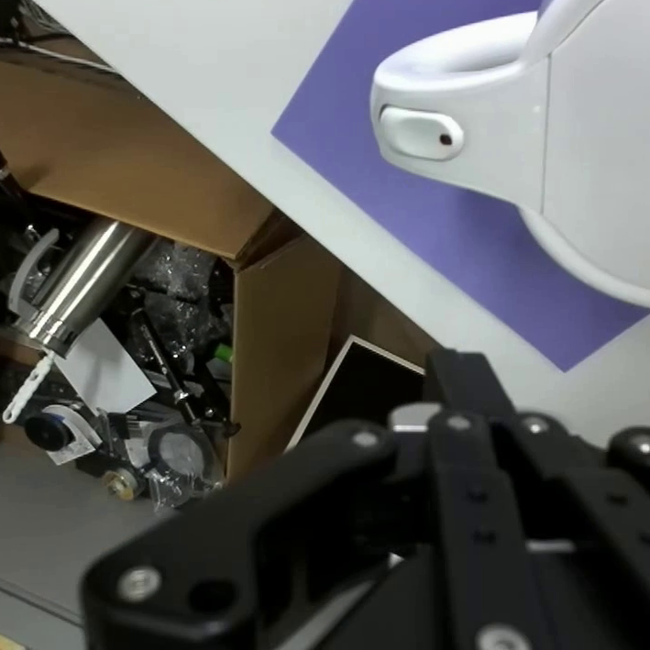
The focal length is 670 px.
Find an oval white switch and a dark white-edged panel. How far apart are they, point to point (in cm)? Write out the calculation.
Oval white switch: pixel (421, 133), depth ≈ 23.1 cm
Dark white-edged panel: pixel (363, 389), depth ≈ 125.6 cm
Offset across the image ≈ 19.0 cm
Depth offset = 125.6 - 23.1 = 102.5 cm
Total distance = sqrt(offset across the image^2 + depth offset^2) = sqrt(19.0^2 + 102.5^2) = 104.2 cm
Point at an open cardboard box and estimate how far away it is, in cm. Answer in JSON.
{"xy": [290, 356], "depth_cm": 108.9}
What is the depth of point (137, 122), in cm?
103.1
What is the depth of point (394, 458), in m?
0.123
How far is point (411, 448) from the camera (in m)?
0.129
